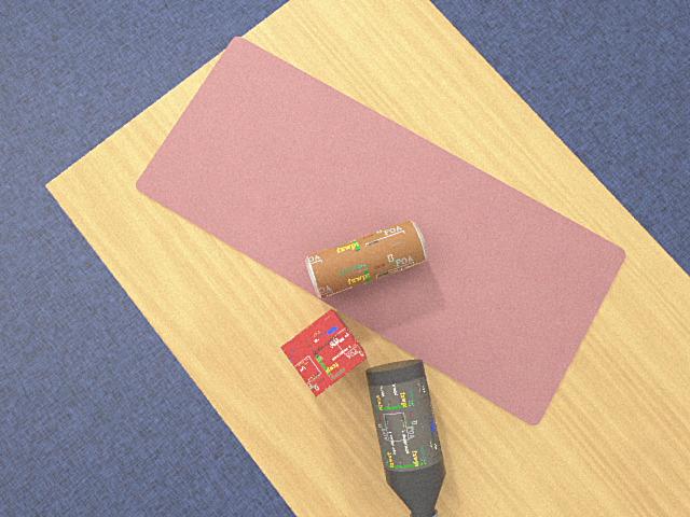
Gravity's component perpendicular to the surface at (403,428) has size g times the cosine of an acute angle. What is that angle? 9°
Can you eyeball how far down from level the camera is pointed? 82°
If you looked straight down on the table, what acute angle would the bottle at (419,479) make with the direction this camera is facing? 7°
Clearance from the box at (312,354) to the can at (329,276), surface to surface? 0.017 m
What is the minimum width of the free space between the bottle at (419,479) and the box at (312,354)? 0.019 m
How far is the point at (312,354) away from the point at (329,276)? 0.110 m
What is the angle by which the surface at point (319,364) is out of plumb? 90°
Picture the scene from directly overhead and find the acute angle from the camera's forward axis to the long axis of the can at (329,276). 75°
